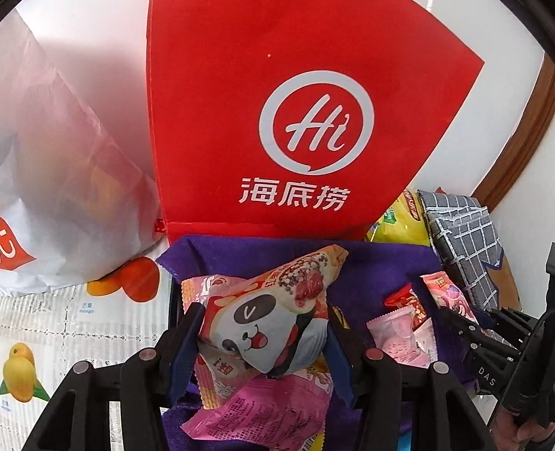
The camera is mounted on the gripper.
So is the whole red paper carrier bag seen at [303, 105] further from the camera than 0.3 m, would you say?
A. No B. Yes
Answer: A
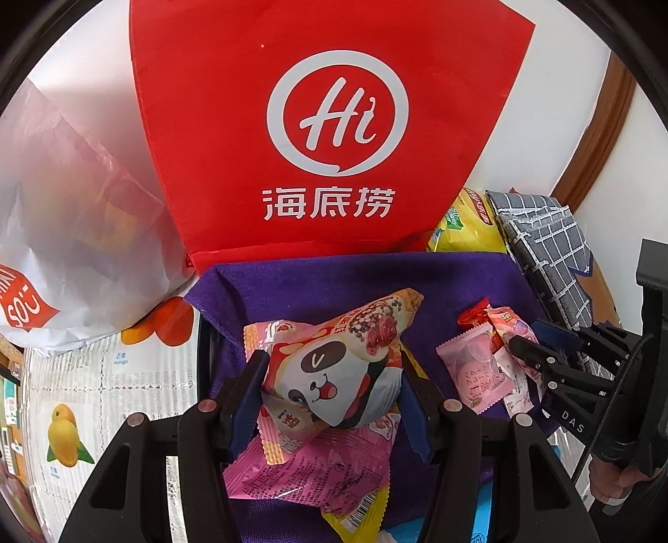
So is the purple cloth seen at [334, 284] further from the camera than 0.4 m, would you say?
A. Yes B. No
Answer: B
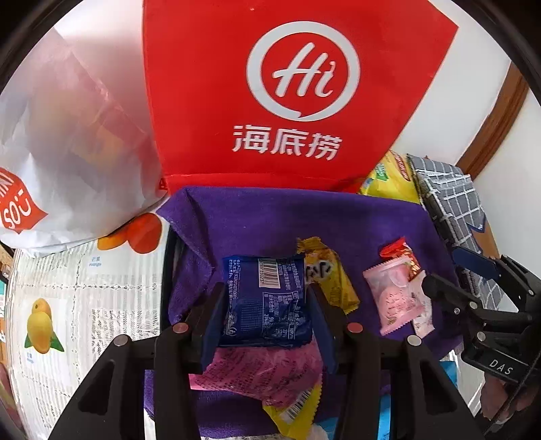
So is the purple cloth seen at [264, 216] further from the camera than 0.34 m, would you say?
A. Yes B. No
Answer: B
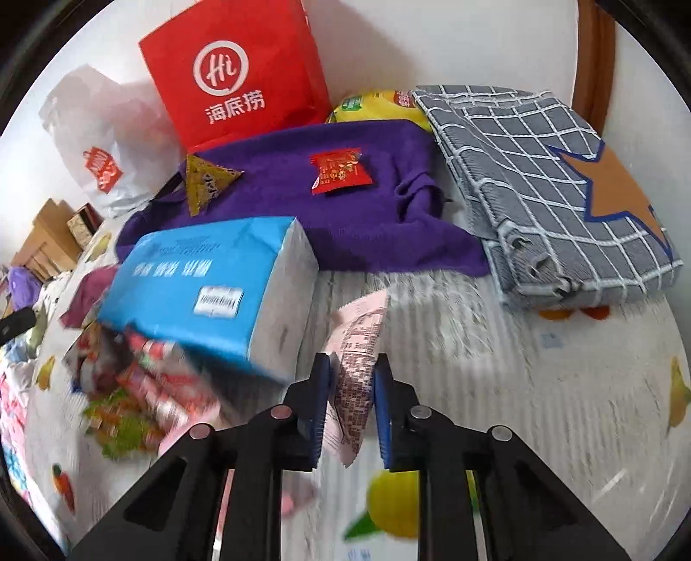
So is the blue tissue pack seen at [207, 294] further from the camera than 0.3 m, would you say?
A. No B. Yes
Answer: A
